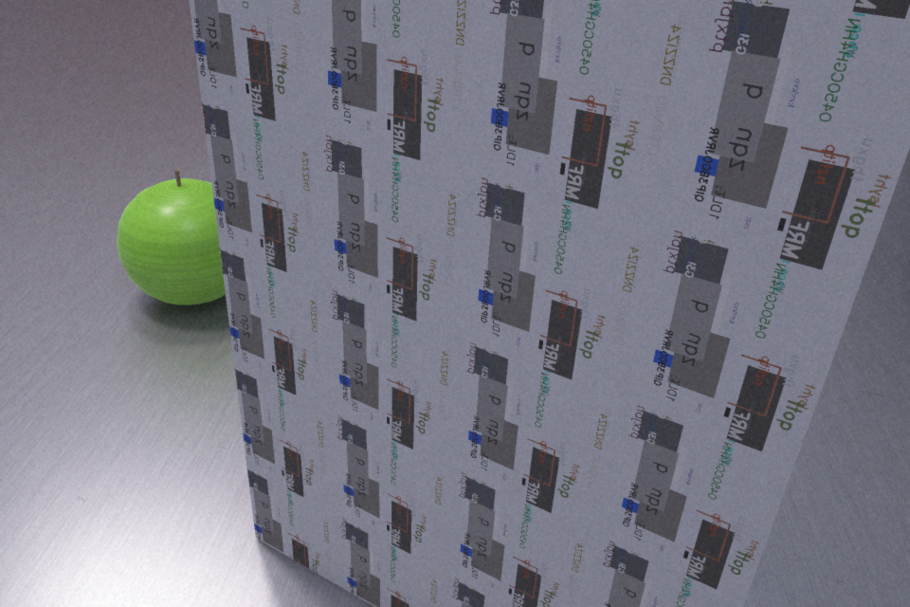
Can you tell if the surface at column 647, row 531 is closer to the camera than the surface at column 729, row 166? (yes/no)
No.
Please tell me the depth of the surface at column 752, row 54 as seen from the camera. Reply in plain English.
It's about 15.5 centimeters away.
Say the depth of the surface at column 354, row 300. Reply in plain English.
Its depth is about 24.6 centimeters.
Roughly how far is the surface at column 354, row 300 from the surface at column 61, row 45 in the actual scene? Reply in plain English.
Looks like 98.7 centimeters.
How far is the surface at column 480, row 65 from where the picture was taken? Reply in plain English.
18.7 centimeters or so.
